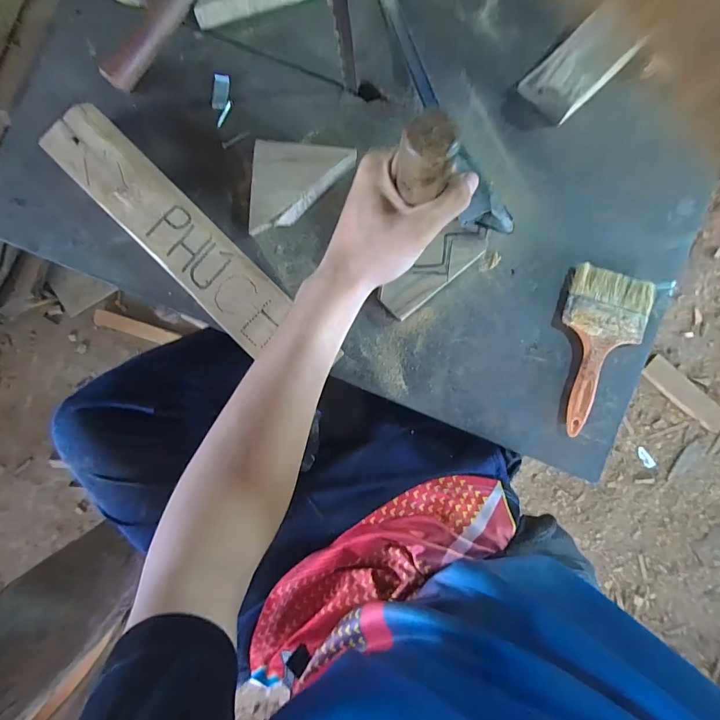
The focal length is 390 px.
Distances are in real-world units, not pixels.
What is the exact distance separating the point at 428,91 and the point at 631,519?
52.35 inches

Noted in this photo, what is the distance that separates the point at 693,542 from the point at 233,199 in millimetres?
1585

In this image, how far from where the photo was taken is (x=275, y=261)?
1.503ft

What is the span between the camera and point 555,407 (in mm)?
455

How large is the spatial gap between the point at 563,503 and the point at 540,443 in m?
0.910

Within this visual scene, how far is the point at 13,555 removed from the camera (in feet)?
3.910

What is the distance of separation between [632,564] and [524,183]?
1.284 meters

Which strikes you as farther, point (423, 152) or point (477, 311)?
point (477, 311)

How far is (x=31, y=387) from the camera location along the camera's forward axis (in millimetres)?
1165

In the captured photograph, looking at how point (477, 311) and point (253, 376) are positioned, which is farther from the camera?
point (477, 311)

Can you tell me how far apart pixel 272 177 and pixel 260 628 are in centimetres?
49.2

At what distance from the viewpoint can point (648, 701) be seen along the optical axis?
0.207 m

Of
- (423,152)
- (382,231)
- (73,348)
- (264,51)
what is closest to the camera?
(423,152)

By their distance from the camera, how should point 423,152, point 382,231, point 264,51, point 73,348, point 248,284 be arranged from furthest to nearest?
1. point 73,348
2. point 264,51
3. point 248,284
4. point 382,231
5. point 423,152

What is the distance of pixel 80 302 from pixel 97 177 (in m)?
0.929

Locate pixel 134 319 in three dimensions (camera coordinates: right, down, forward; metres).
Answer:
(-0.709, -0.126, 1.236)

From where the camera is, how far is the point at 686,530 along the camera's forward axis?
1.213 metres

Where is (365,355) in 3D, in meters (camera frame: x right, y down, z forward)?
(0.006, -0.005, 0.458)

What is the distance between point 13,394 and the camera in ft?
3.765

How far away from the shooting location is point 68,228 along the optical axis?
1.504 feet

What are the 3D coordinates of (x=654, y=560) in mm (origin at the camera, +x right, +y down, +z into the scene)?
(899, 614, 1204)

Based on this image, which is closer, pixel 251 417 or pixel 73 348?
pixel 251 417

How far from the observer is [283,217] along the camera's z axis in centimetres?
44.5
